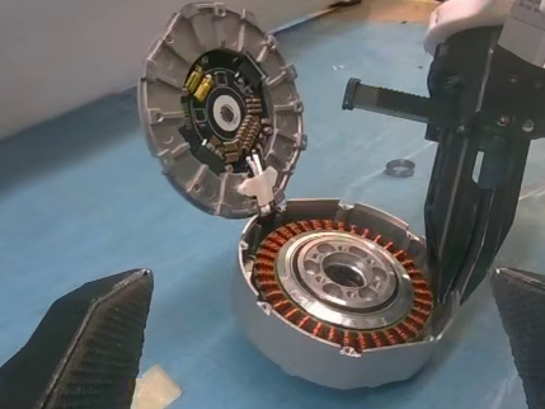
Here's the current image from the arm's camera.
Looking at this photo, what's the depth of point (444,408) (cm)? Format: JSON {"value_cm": 18.9}
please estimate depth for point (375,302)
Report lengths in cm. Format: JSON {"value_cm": 19.9}
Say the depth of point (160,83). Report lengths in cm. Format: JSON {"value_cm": 19.0}
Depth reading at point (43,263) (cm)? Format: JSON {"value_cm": 32.1}
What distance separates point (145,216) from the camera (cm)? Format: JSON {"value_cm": 35.1}
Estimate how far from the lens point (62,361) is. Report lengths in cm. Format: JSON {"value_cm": 6.5}
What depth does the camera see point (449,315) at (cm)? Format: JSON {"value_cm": 19.8}
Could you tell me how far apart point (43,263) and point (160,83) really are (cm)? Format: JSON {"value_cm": 19.0}
